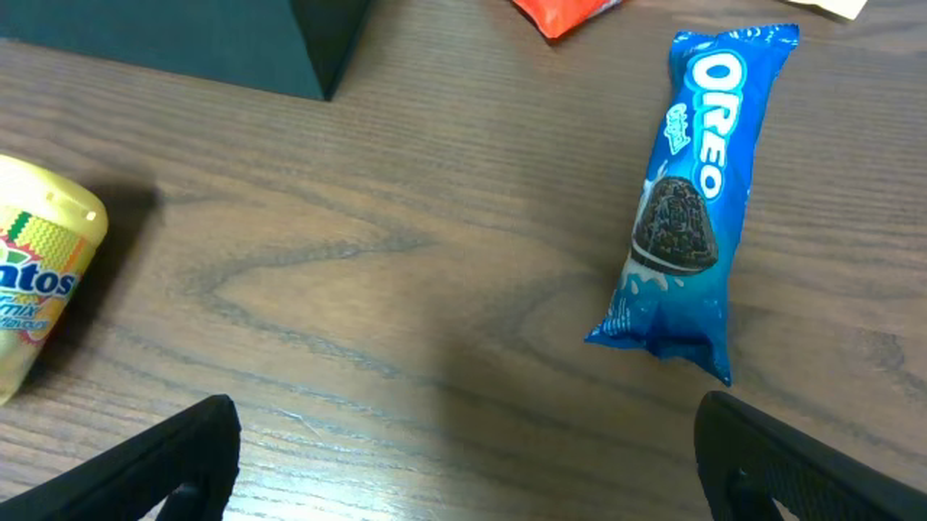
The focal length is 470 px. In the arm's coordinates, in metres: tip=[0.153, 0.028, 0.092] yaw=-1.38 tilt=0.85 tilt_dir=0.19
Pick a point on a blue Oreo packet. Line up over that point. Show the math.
Blue Oreo packet: pixel (688, 203)
Going straight down, the gripper lands at: (458, 451)
Offset right in the picture ≈ 0.091 m
Offset up in the picture ≈ 0.092 m
Picture right, in the arm's axes = (cos(yaw), sin(yaw)) = (cos(-1.38), sin(-1.38)) = (0.190, -0.982)
Picture up, in the arm's axes = (-sin(yaw), cos(yaw)) = (0.982, 0.190)
Move = offset right · picture right + offset up · picture up = 0.091 · (0.190, -0.982) + 0.092 · (0.982, 0.190) = (0.108, -0.072) m
New position = tip + move = (0.153, 0.028) + (0.108, -0.072) = (0.261, -0.044) m
Length of the move = √(0.108² + (-0.072)²) = 0.130 m
Already lined up (within 0.02 m)? 0.130 ≥ 0.02, so no
